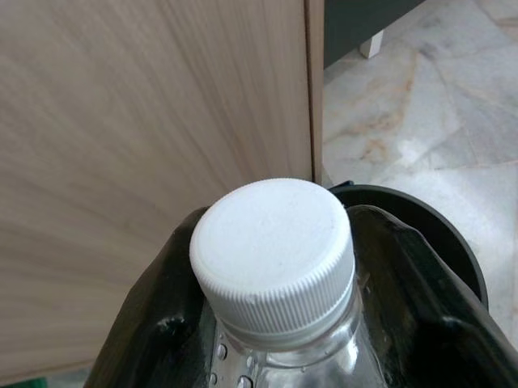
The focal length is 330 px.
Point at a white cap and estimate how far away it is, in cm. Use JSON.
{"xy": [272, 258], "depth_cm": 6.0}
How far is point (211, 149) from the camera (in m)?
0.38
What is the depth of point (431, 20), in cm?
89.3
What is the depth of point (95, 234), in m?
0.36
